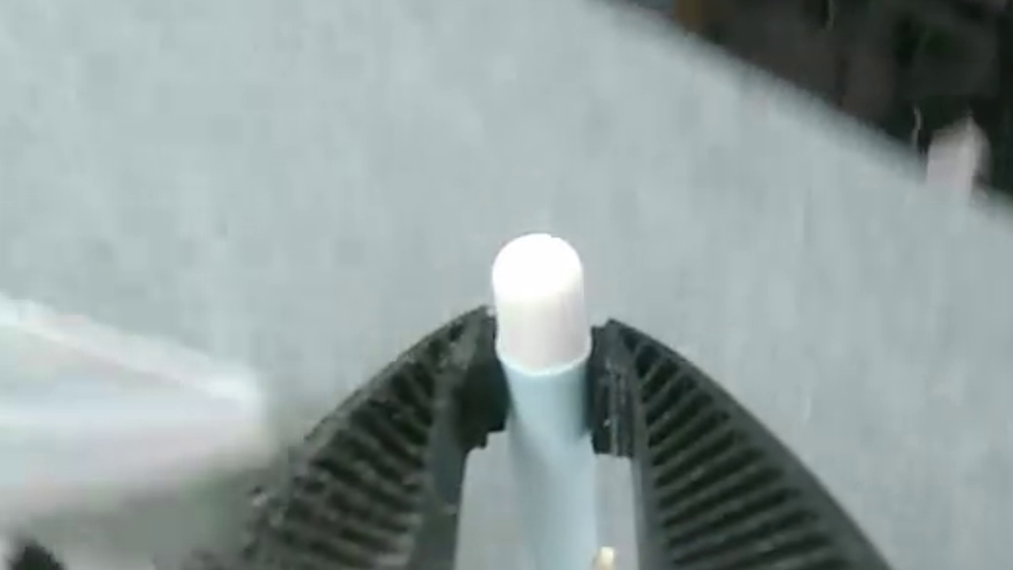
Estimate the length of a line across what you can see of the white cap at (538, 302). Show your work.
Actual size ≈ 1.3 cm
Edge pixels: (495, 306), (584, 298)
Size in pixels = √((584 - 495)² + (306 - 298)²) = 89 px
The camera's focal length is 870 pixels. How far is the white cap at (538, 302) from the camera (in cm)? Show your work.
Depth = focal length · actual size / size in pixels = 870 · 1.3 / 89 = 12.7 cm
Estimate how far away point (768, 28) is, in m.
1.626
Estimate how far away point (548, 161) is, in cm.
44.0
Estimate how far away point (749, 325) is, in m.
0.414
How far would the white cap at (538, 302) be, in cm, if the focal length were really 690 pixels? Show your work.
Depth = focal length · actual size / size in pixels = 690 · 1.3 / 89 = 10.1 cm
